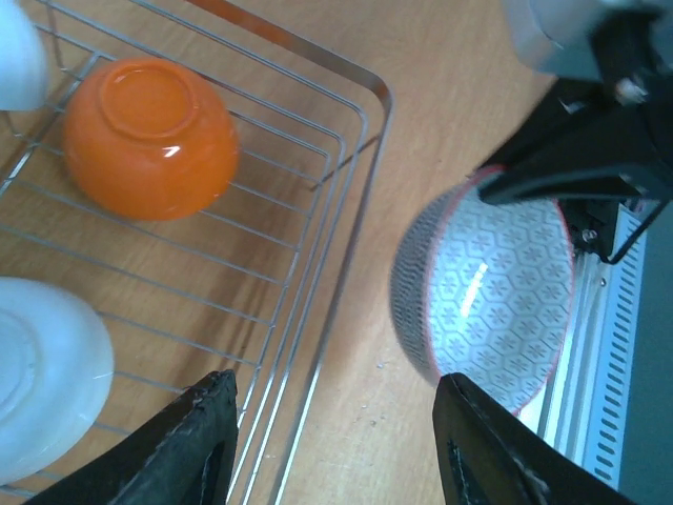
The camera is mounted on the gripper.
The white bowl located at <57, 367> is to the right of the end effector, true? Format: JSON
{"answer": false}
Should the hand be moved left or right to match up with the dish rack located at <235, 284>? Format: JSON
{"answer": "left"}
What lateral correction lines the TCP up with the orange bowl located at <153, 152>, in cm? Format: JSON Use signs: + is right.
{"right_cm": -11.2}
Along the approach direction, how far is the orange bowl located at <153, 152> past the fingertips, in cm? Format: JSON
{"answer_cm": 17.4}
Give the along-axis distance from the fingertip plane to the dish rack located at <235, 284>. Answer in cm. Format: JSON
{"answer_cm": 19.8}
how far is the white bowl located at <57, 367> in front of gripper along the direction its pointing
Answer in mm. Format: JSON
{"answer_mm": 82}
